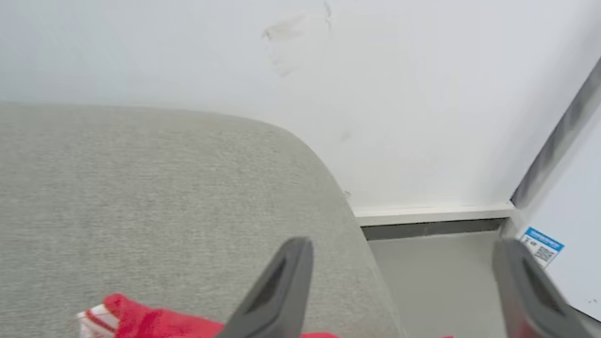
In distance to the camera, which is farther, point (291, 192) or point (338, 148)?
point (338, 148)

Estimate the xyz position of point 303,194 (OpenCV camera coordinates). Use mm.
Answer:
(3, 20, 369)

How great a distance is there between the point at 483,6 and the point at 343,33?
0.583ft

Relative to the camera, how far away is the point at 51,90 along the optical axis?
53.3cm

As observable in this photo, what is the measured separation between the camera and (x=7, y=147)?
0.339 meters

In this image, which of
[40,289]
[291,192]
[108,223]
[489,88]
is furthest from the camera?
[489,88]

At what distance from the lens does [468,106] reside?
2.114 feet

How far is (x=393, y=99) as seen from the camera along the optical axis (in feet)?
2.024

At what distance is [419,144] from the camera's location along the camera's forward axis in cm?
67.4

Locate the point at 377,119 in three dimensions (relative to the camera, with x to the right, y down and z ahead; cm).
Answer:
(10.6, -6.8, 63.4)

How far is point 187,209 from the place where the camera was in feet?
1.057

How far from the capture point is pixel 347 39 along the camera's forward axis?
557mm

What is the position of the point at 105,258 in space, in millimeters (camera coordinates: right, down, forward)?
(-106, 50, 276)

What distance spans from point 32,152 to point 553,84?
636mm

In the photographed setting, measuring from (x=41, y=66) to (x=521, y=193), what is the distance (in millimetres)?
698

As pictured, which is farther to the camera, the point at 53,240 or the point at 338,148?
the point at 338,148

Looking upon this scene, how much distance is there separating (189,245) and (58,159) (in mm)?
112

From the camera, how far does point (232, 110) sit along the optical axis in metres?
0.587

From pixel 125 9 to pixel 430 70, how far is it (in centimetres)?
34.8

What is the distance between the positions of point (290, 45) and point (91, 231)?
33.4 centimetres

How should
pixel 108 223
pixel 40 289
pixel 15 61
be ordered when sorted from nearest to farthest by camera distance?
1. pixel 40 289
2. pixel 108 223
3. pixel 15 61

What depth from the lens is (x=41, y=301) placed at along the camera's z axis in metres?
0.247

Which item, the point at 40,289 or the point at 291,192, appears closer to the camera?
the point at 40,289
